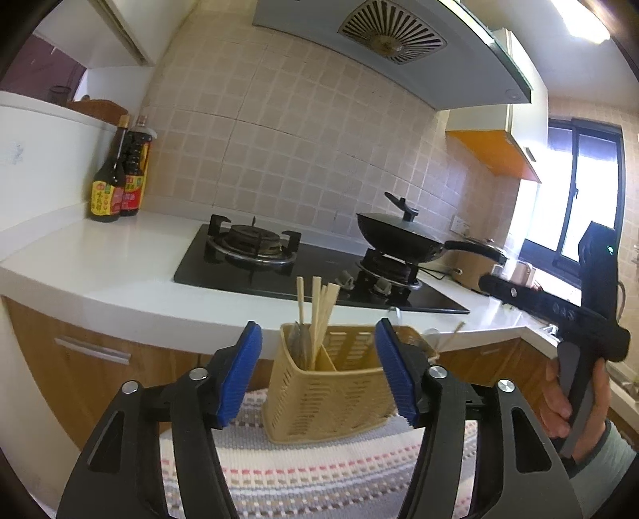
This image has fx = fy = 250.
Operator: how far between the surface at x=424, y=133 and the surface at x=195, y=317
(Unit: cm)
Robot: In the real scene, the surface at x=424, y=133 and the surface at x=195, y=317 are separated by 112.2 cm, point to point.
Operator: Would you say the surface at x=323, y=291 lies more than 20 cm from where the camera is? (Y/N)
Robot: Y.
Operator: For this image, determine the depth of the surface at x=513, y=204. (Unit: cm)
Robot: The surface at x=513, y=204 sits 106.0 cm from the camera.
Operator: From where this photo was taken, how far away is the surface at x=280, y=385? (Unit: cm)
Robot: The scene depth at the surface at x=280, y=385 is 21.8 cm.
